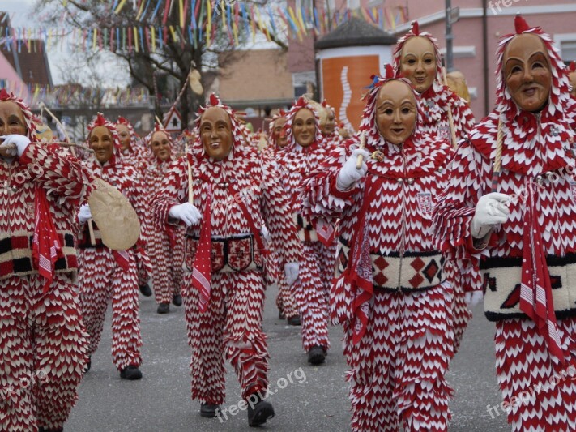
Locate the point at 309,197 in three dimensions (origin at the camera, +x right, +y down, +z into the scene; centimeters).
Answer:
(12, -10, 510)

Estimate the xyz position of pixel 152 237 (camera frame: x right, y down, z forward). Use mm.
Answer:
(-1832, 285, 12420)

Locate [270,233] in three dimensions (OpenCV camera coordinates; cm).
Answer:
(-13, 13, 655)

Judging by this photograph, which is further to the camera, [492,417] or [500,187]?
[492,417]

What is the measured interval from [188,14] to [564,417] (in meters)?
23.4

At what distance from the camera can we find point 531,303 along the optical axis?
3.74m

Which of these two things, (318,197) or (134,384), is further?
(134,384)

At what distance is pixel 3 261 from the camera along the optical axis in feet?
17.0

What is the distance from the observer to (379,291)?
5.03 m

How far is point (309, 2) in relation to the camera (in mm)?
25648

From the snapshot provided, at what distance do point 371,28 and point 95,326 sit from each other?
820 cm

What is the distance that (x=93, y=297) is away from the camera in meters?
7.77

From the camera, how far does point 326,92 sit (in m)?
14.2

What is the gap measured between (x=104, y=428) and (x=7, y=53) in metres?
53.4

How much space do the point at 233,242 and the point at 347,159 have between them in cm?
143

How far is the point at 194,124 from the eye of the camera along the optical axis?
673 cm

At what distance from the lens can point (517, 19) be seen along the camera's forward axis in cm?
395

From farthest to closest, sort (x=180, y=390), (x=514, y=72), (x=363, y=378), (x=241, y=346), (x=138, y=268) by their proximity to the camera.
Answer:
1. (x=138, y=268)
2. (x=180, y=390)
3. (x=241, y=346)
4. (x=363, y=378)
5. (x=514, y=72)

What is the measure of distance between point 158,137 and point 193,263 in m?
6.86

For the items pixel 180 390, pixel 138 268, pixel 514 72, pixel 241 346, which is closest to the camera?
pixel 514 72

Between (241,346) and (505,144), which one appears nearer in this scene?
(505,144)

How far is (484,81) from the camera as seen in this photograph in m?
22.1

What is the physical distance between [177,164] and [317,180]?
5.54 ft
